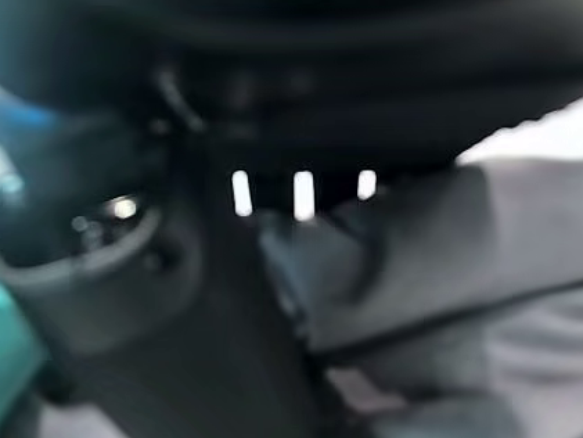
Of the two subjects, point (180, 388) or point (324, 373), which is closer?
point (180, 388)

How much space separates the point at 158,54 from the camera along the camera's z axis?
0.058 m

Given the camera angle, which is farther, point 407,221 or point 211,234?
point 407,221

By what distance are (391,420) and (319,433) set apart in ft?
0.078

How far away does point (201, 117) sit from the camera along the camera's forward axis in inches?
2.59

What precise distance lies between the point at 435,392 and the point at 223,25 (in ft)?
0.310

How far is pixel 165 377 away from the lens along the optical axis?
6.8 centimetres

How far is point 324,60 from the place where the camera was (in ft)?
0.189

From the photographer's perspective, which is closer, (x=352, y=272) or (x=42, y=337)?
(x=42, y=337)

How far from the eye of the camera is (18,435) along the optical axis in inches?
4.40

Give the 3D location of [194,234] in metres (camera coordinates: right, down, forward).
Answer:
(-0.014, 0.003, 0.063)

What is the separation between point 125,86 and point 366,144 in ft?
0.122

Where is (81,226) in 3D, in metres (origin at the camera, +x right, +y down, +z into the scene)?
(-0.030, 0.001, 0.064)

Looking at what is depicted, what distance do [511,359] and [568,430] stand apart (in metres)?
0.021

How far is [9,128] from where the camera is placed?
0.200 ft

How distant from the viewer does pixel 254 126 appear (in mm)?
67

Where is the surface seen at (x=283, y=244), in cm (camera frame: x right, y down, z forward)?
(-0.2, 0.7, 10.9)

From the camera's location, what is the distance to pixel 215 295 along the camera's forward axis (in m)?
0.066

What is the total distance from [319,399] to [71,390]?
0.223 feet

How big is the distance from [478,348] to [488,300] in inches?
0.50

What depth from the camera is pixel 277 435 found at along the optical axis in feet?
0.255
